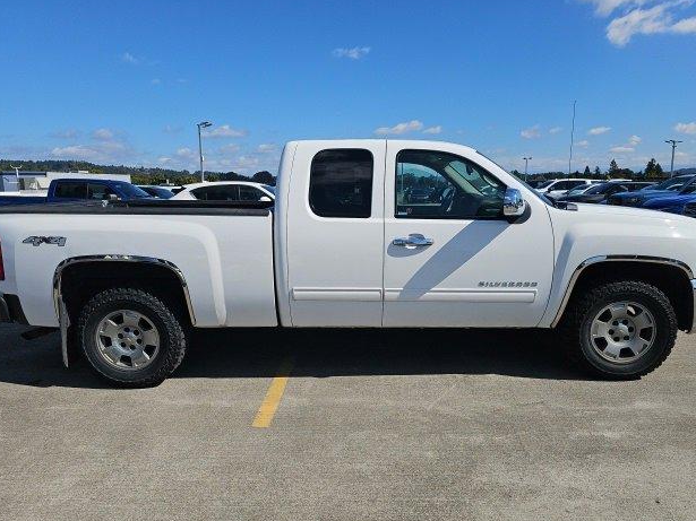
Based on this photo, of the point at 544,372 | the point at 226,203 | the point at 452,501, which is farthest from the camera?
the point at 226,203

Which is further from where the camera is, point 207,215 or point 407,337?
point 407,337

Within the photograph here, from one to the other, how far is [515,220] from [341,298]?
57.1 inches

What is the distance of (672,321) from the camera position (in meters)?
4.06

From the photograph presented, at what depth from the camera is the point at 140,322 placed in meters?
4.13

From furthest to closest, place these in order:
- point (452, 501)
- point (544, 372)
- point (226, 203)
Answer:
point (226, 203)
point (544, 372)
point (452, 501)

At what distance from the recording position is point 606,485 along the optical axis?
2851 mm

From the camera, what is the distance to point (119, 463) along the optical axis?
3.10 metres

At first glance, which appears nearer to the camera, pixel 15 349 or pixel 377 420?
pixel 377 420

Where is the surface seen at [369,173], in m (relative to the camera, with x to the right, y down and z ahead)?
(0.17, -0.67, 3.97)

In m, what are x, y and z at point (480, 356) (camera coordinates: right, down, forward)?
(1.23, 0.90, 4.81)

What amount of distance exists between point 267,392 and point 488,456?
1.75m

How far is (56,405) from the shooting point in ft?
12.8

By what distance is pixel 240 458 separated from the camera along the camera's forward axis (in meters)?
3.14

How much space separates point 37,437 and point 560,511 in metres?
3.23

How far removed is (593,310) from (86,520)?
146 inches

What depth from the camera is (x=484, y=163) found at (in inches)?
160

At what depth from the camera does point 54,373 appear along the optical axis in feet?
14.9

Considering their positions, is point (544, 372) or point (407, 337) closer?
point (544, 372)

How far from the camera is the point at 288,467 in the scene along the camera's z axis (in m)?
3.05

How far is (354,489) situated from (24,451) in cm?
211

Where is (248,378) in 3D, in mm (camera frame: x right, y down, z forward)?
(-839, 992, 4365)

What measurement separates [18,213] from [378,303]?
9.21 ft
